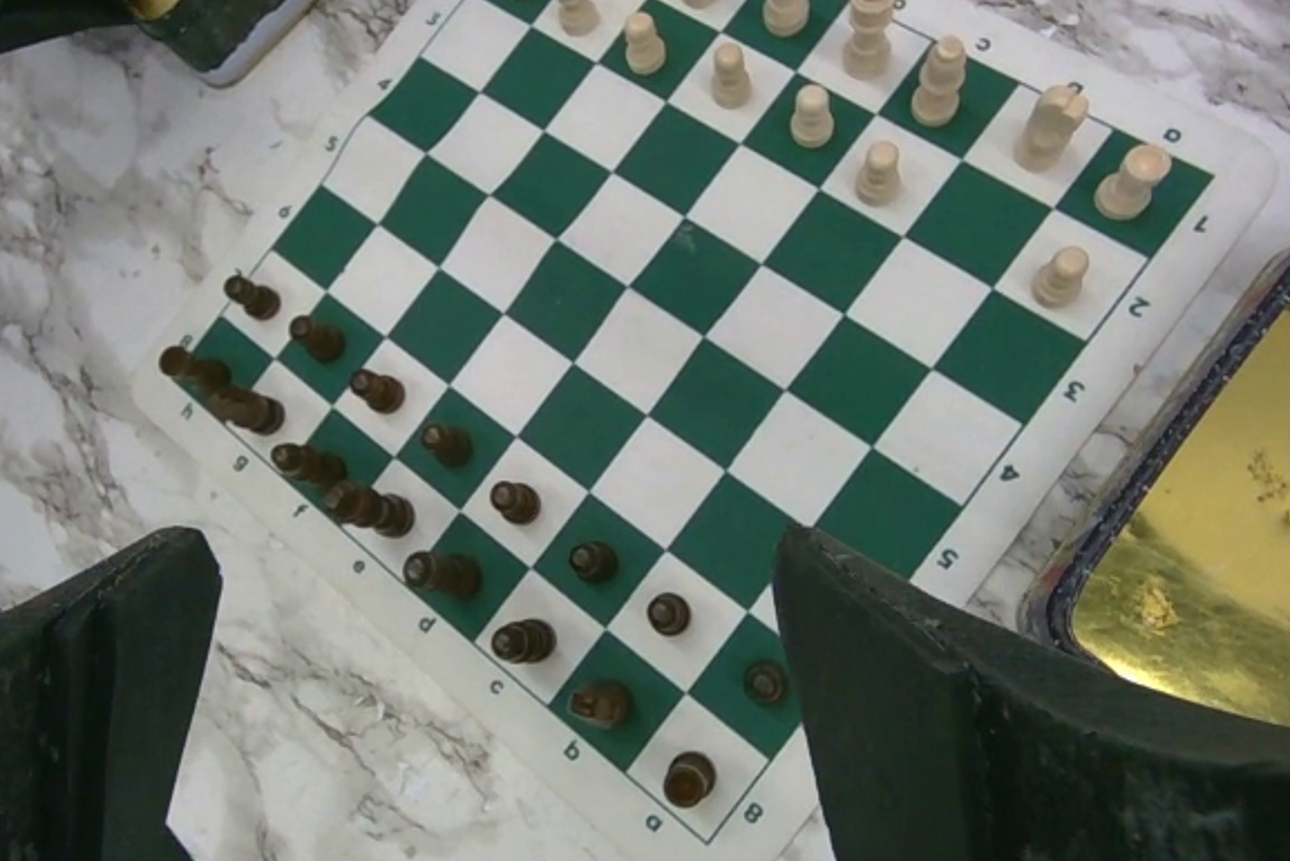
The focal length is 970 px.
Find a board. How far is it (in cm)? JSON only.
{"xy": [732, 352], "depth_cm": 37.2}
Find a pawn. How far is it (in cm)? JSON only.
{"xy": [647, 50], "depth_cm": 39.8}
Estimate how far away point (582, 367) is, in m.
0.387
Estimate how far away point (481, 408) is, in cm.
39.5
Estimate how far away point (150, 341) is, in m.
0.448
